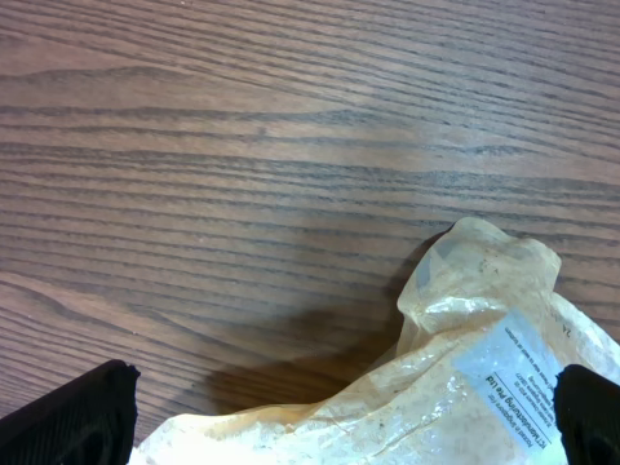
camera range to the plastic bag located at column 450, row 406 (mm): 151
sideways move to the plastic bag (mm): right: 34
the plastic bag vertical displacement from end effector boresight, wrist camera (mm): down: 49
